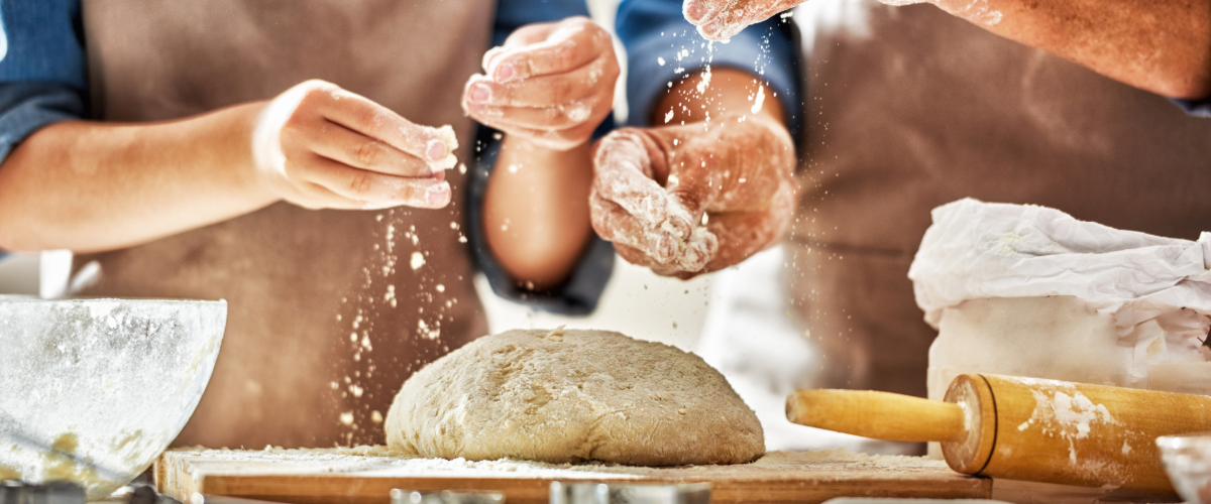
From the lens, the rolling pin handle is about 59.1 cm away.
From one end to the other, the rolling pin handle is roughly 10.4 cm.
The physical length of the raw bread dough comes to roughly 22.4 cm.
